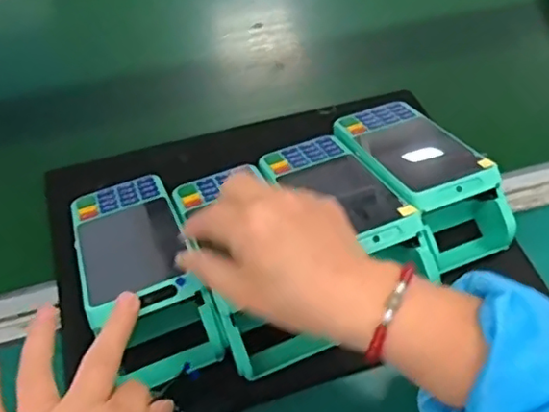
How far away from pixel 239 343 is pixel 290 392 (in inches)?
2.41

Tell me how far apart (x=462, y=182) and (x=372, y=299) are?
157 mm

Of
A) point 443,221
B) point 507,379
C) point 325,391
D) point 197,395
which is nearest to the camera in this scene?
point 507,379

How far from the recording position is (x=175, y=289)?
1.290ft

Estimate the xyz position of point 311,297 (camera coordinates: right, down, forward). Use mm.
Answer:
(20, 48, 314)

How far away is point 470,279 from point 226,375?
0.551 feet

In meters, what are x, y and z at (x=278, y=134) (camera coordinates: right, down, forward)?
(0.003, -0.064, 0.538)

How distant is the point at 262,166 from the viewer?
500 mm

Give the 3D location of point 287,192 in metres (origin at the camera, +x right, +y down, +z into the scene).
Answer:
(0.008, -0.008, 0.339)

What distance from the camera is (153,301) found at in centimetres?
38.5

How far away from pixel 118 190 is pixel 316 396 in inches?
8.80

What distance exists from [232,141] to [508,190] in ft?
0.825

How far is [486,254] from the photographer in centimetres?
45.3

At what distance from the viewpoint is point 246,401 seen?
1.323 feet

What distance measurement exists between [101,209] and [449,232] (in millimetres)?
275

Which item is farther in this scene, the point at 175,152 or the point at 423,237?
the point at 175,152

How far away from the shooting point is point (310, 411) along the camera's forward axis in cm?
41.8

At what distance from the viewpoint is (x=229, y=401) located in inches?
15.61

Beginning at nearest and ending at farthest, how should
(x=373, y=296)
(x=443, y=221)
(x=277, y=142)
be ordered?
1. (x=373, y=296)
2. (x=443, y=221)
3. (x=277, y=142)

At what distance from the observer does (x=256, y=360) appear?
0.392 m

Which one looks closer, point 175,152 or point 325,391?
point 325,391

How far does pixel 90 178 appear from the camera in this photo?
53.3cm

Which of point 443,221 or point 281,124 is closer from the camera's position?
point 443,221
